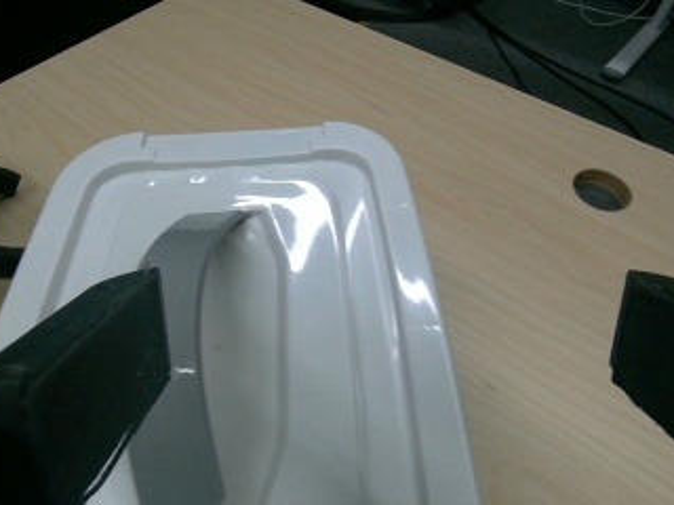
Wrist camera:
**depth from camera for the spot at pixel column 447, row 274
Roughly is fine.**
The camera is 343 mm from the spot at pixel column 447, row 274.

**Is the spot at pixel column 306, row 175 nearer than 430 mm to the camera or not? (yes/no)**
yes

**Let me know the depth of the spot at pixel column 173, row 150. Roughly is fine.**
The spot at pixel column 173, row 150 sits about 233 mm away.

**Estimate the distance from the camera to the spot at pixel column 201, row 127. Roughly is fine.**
I'd say 440 mm.

